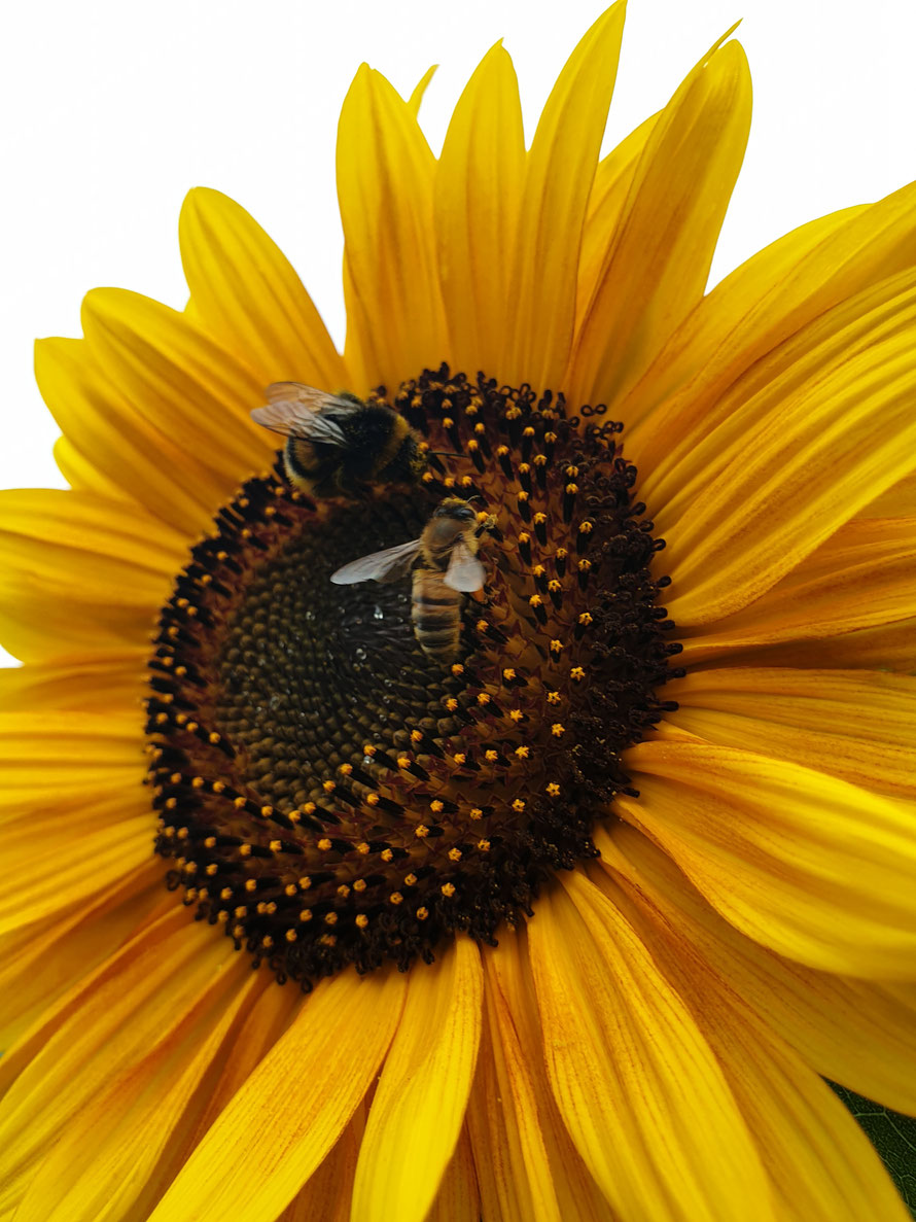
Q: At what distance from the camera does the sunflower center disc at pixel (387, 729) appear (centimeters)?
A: Maybe 14 cm.
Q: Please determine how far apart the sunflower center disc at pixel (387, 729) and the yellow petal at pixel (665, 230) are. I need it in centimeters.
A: The distance is about 5 cm.
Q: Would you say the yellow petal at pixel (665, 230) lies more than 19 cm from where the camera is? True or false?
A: false
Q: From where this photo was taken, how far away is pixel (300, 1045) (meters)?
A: 0.13 m or so.
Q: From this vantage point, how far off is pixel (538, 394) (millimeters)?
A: It's about 155 mm away.
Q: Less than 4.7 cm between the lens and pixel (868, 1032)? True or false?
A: false
